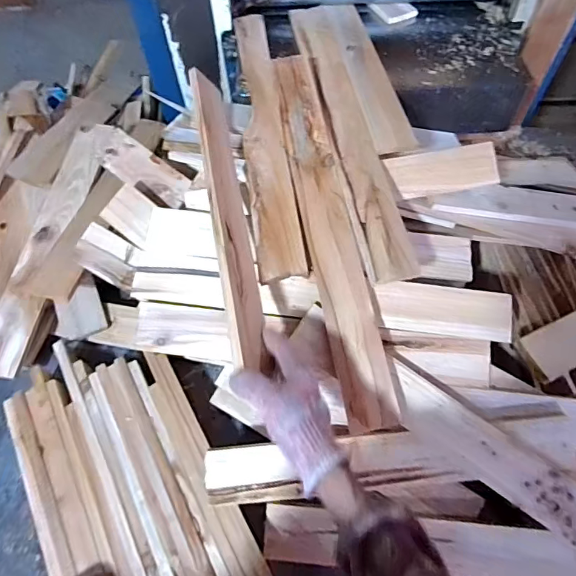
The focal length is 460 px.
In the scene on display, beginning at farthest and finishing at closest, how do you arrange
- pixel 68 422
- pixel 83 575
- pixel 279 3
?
pixel 279 3, pixel 68 422, pixel 83 575

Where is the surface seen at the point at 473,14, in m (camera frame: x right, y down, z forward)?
(0.381, -0.563, 0.834)

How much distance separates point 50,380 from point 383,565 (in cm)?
56.4

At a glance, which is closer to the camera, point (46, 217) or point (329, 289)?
point (329, 289)

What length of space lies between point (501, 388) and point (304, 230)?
1.172ft

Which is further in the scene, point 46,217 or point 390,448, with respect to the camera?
point 46,217

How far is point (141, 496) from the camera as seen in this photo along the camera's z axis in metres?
0.679

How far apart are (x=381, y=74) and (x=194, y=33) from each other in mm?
435

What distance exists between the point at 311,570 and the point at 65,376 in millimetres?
452

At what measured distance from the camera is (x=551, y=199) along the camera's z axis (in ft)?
2.377

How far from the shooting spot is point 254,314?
1.910 feet

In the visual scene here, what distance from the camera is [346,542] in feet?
1.436

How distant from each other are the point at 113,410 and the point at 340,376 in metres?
0.347

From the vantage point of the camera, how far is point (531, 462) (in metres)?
0.631

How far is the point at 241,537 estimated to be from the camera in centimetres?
64.9

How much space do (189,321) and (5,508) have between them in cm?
37.8

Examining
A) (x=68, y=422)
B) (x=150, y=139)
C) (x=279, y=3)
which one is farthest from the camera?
(x=150, y=139)

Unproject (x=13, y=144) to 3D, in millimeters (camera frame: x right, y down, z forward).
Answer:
(-516, -281, 856)

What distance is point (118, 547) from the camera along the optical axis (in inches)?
25.82

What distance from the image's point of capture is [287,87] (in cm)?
70.1

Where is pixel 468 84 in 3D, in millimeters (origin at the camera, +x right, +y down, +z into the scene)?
(325, -368, 749)

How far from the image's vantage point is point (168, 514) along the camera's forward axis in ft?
2.195
